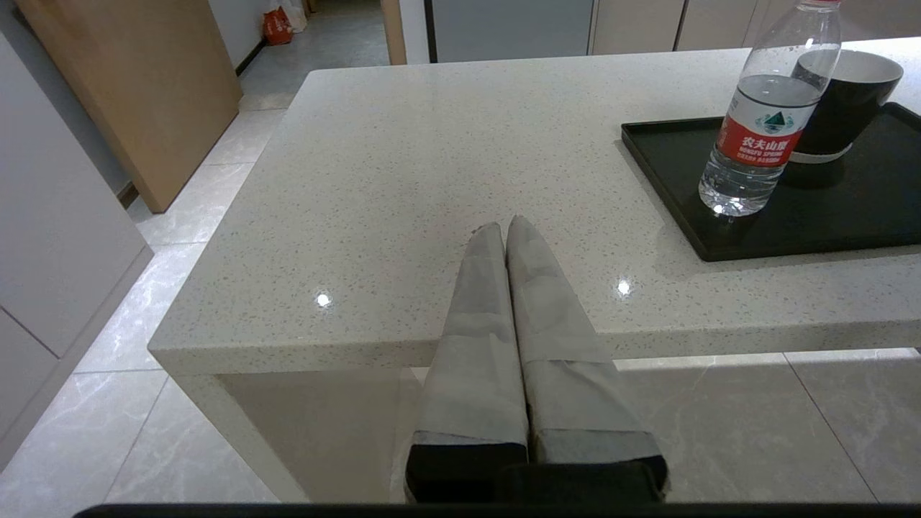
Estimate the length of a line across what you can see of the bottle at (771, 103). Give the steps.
Actual size ≈ 6.3 cm
Endpoints: (737, 86), (807, 121)
Apparent size = √((807 - 737)² + (121 - 86)²) = 78 px
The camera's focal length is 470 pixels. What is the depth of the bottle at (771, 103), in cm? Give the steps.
Distance = focal length × actual size / apparent size = 470 × 6.3 / 78 = 38.0 cm
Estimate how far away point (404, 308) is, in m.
0.378
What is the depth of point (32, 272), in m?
1.059
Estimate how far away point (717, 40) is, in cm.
184.2
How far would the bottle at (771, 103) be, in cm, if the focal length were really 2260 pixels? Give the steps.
Distance = focal length × actual size / apparent size = 2260 × 6.3 / 78 = 182.5 cm
